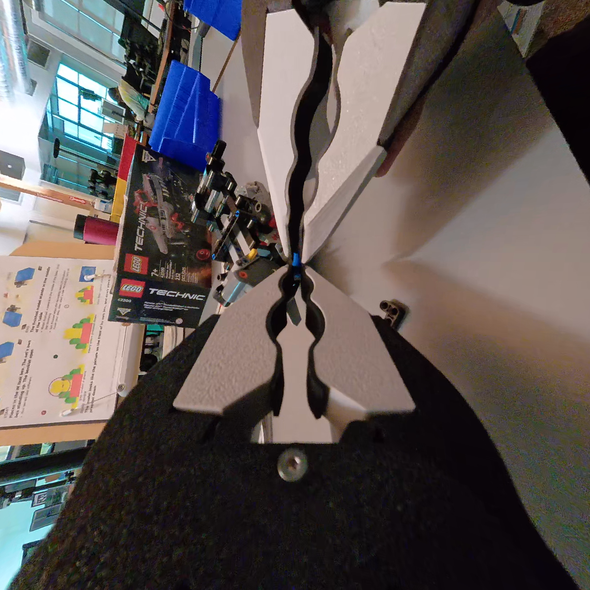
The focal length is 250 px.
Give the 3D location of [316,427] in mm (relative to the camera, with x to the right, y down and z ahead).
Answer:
(19, 112, 209)

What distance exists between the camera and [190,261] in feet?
1.429

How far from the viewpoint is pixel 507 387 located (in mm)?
119

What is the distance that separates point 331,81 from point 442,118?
153mm

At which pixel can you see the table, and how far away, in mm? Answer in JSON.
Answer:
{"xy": [478, 255], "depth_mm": 136}

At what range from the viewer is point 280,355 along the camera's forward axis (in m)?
0.080

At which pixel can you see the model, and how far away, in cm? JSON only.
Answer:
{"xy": [236, 242], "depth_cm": 22.3}

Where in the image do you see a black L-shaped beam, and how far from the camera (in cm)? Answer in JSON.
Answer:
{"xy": [394, 309], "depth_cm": 16.5}

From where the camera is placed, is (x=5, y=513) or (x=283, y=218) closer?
(x=283, y=218)

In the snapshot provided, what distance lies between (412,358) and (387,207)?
0.140 meters

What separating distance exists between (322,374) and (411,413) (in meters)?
0.025

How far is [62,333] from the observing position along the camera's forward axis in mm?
428

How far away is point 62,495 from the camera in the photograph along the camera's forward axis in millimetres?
3840

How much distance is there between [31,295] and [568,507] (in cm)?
66.9

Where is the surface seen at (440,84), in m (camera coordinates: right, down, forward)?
(0.098, -0.142, 0.166)

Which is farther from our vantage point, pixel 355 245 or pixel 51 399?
pixel 51 399

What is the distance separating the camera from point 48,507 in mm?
3723

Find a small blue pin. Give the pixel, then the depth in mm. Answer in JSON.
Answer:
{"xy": [296, 260], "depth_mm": 138}

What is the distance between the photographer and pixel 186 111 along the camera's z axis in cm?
60.7

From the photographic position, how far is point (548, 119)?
0.396 feet

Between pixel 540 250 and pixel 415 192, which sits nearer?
pixel 540 250
